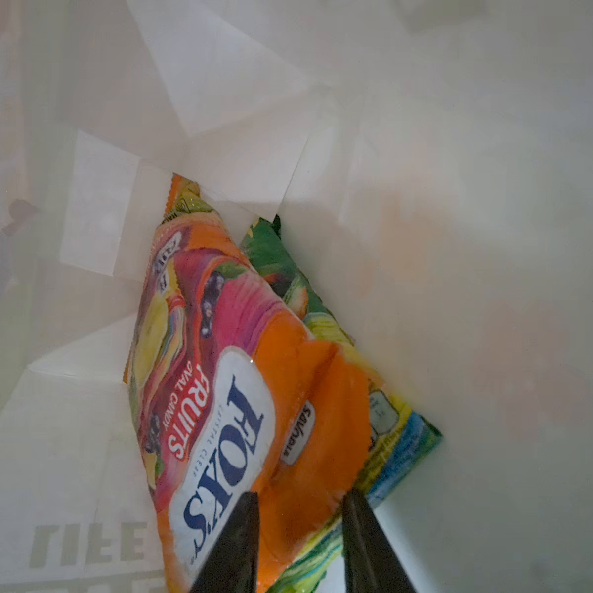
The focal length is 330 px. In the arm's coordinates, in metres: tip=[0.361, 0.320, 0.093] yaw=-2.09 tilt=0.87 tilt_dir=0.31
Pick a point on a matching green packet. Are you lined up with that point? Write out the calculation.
Matching green packet: at (406, 437)
Going straight down, the gripper lands at: (296, 509)
Gap right in the image ≈ 0.011 m
Gap up in the image ≈ 0.011 m
Image right, in the arm's axes = (cos(yaw), sin(yaw)) = (cos(-2.09), sin(-2.09)) = (-0.496, -0.868)
Image up, in the arm's axes = (-sin(yaw), cos(yaw)) = (0.868, -0.496)
Move = gap right * image right + gap up * image up = 0.011 * (-0.496, -0.868) + 0.011 * (0.868, -0.496) = (0.004, -0.015) m
Goal = tip + move = (0.361, 0.320) + (0.004, -0.015) = (0.365, 0.305) m
Distance to move = sqrt(0.004^2 + (-0.015)^2) = 0.016 m
Lined up (within 0.02 m)? 0.016 < 0.02, so yes
